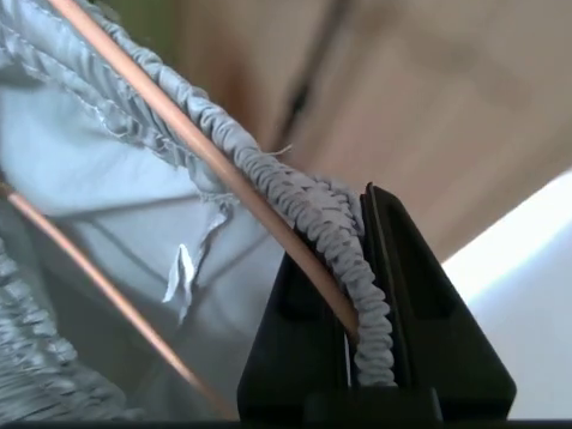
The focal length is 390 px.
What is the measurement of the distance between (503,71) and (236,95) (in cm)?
59.8

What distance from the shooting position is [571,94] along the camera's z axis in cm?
77.4

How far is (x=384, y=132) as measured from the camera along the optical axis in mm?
960

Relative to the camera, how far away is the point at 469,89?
2.720ft

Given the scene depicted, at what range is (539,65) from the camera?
76.1cm

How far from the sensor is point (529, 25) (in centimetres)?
70.4

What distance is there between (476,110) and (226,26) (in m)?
0.588

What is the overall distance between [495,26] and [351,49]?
0.929ft

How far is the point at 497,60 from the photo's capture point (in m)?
0.766

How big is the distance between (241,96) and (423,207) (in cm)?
65.2

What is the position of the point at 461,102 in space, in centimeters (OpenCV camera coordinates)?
(40.4, -26.0, 85.8)

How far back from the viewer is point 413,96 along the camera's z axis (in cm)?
86.4

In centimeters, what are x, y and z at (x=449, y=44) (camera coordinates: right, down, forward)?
(33.0, -34.5, 75.4)

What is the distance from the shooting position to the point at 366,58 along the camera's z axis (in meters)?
0.797

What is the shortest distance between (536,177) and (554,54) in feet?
1.101

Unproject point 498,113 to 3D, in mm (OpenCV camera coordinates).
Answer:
(496, -238, 861)

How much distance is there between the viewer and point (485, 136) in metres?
0.916

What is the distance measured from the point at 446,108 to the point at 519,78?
0.162 meters
